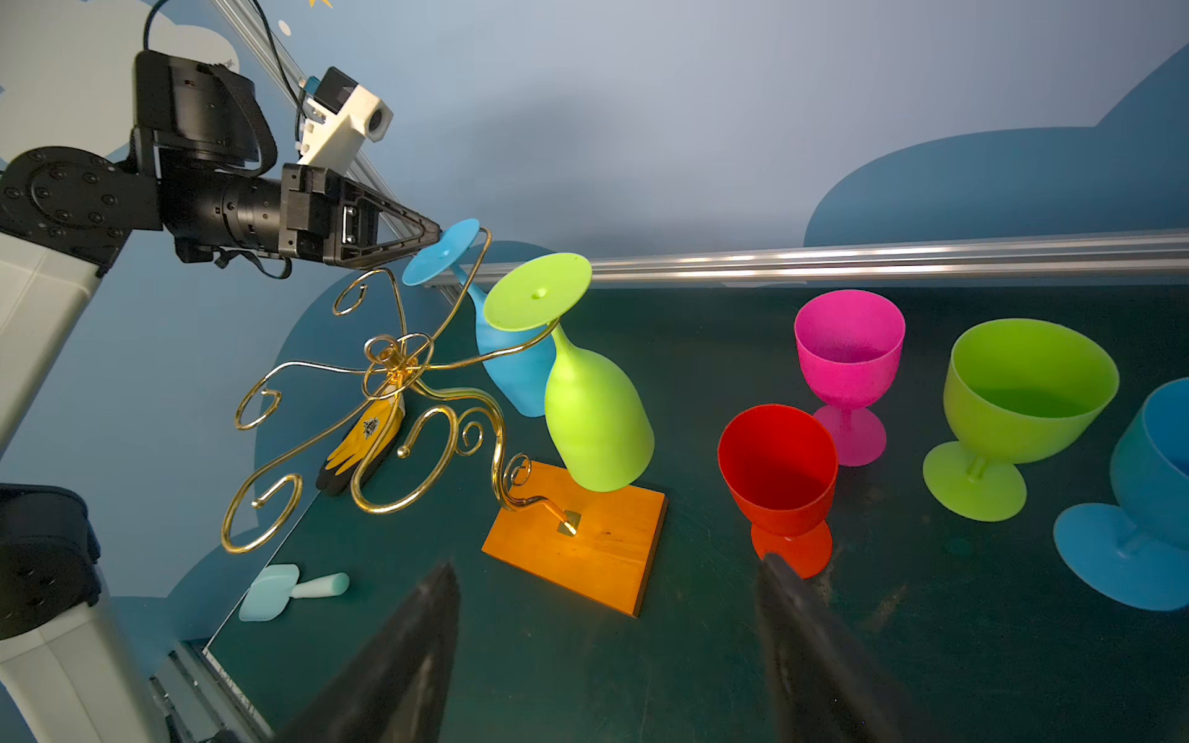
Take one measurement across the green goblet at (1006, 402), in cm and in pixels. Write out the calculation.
Physical size ≈ 18.0 cm
Edges: (932, 493), (1068, 328)
Apparent size = sqrt((1068 - 932)^2 + (493 - 328)^2) = 214 px
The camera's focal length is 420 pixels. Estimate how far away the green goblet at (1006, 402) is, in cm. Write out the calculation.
Depth = focal length * physical size / apparent size = 420 * 18.0 / 214 = 35.3 cm
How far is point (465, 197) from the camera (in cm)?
79.0
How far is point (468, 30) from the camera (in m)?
0.554
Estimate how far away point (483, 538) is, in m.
0.559
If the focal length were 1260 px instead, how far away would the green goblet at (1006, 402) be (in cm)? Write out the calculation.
Depth = focal length * physical size / apparent size = 1260 * 18.0 / 214 = 106.0 cm
